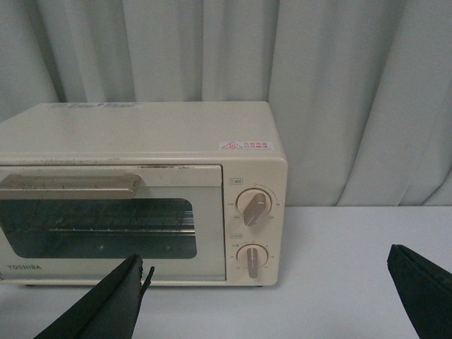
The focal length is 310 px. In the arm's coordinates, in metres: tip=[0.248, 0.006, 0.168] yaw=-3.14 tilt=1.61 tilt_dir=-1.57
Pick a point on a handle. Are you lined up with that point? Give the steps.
Handle: pixel (17, 187)
Going straight down, the gripper lands: below the picture
Offset right in the picture ≈ -0.206 m
Offset up in the picture ≈ 0.169 m
Picture right, in the arm's axes = (cos(yaw), sin(yaw)) = (cos(-3.14), sin(-3.14)) = (-1.000, -0.002)
Picture up, in the arm's axes = (-sin(yaw), cos(yaw)) = (0.002, -1.000)
Move = offset right × picture right + offset up × picture up = -0.206 × (-1.000, -0.002) + 0.169 × (0.002, -1.000) = (0.206, -0.169) m
Target = tip + move = (0.248, 0.006) + (0.206, -0.169) = (0.454, -0.163) m
Distance to move = √(0.206² + (-0.169)²) = 0.266 m
Lined up (within 0.02 m)? 0.266 ≥ 0.02, so no
